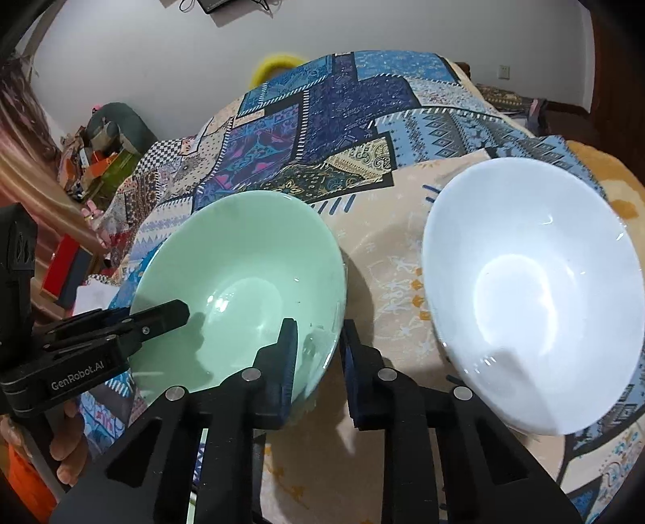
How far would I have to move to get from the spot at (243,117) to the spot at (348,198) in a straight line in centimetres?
49.3 cm or so.
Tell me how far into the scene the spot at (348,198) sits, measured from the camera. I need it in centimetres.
Close to 16.6 cm.
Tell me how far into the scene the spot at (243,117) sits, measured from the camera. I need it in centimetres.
About 49.8 cm from the camera.
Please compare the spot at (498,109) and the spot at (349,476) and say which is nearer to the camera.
Pretty sure it's the spot at (349,476).
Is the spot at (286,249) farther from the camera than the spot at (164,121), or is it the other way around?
That would be the spot at (164,121).
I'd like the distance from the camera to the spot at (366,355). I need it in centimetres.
The spot at (366,355) sits about 8.8 cm away.
